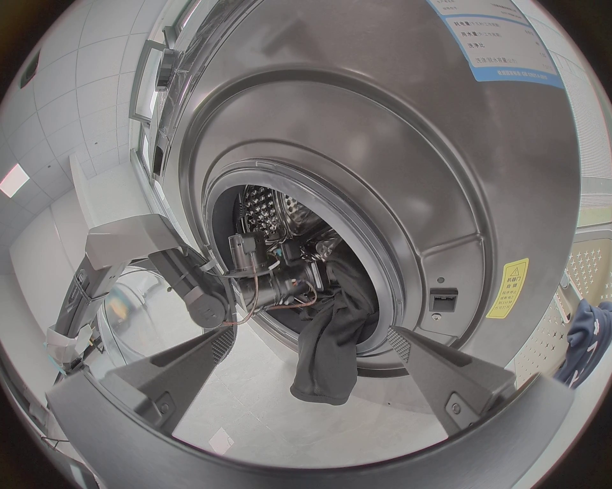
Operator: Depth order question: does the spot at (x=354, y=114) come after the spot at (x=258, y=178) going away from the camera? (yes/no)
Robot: no
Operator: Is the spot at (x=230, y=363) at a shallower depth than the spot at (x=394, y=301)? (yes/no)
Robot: no
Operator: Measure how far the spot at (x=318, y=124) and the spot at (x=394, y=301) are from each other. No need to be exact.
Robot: 0.15 metres
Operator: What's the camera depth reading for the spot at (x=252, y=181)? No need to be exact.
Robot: 0.14 metres
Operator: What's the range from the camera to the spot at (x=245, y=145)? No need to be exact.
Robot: 0.13 metres
